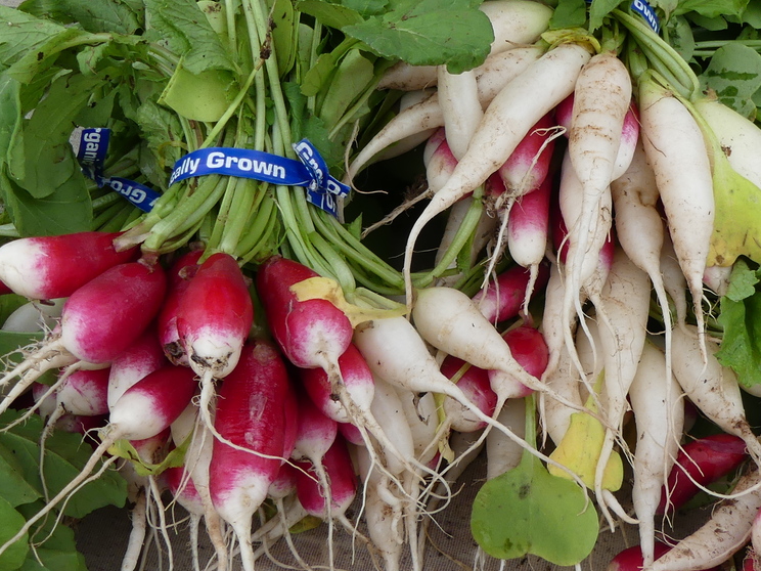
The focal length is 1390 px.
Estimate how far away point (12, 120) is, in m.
0.481
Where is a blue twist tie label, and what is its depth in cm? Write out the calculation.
Location: (266, 171)
Edges: (180, 159), (348, 188)
Size in pixels = sqrt((348 - 180)^2 + (188 - 159)^2) = 170 px
Real size: about 6.1 cm
Depth = focal length * real size / size in pixels = 1390 * 6.1 / 170 = 49.9 cm
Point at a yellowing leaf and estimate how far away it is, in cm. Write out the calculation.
Location: (737, 213)
Edges: (701, 116), (756, 262)
Size in pixels = sqrt((756 - 701)^2 + (262 - 116)^2) = 156 px
Real size: about 5.8 cm
Depth = focal length * real size / size in pixels = 1390 * 5.8 / 156 = 51.7 cm
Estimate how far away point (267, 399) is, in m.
0.480
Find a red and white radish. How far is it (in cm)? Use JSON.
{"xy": [10, 271], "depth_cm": 47.1}
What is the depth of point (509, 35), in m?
0.545
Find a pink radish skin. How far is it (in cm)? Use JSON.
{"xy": [250, 469], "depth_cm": 47.2}
